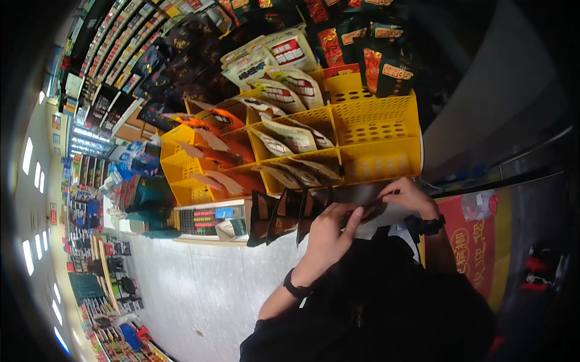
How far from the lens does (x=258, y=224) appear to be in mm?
517

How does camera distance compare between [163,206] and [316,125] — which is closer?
[316,125]

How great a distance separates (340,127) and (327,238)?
15.87 inches

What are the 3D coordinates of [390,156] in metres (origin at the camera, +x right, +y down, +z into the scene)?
(0.335, -0.095, 0.602)

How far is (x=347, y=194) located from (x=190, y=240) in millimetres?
753

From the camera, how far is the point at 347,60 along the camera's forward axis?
1.378 ft

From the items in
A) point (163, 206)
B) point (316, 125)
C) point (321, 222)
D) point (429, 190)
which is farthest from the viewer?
point (429, 190)

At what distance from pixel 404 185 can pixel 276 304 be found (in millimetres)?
387

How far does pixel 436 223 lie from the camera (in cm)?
32.2

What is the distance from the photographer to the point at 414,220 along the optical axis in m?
0.376

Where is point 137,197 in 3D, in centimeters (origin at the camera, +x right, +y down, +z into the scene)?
(-70.6, 6.4, 59.0)

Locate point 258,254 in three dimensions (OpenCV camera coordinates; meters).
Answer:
(-0.363, 0.675, 1.631)

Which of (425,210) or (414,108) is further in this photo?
(414,108)

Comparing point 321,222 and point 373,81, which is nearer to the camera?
point 321,222

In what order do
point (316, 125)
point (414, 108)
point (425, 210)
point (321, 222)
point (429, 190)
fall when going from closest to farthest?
point (321, 222) < point (425, 210) < point (414, 108) < point (316, 125) < point (429, 190)

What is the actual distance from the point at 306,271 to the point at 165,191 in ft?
2.518

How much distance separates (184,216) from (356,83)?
893 millimetres

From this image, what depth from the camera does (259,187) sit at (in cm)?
61.9

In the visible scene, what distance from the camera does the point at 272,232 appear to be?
497 mm

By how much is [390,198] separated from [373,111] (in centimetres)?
27.6

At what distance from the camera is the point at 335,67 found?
44.4 cm

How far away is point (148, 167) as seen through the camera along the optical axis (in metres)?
0.692

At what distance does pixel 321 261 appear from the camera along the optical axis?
0.961ft
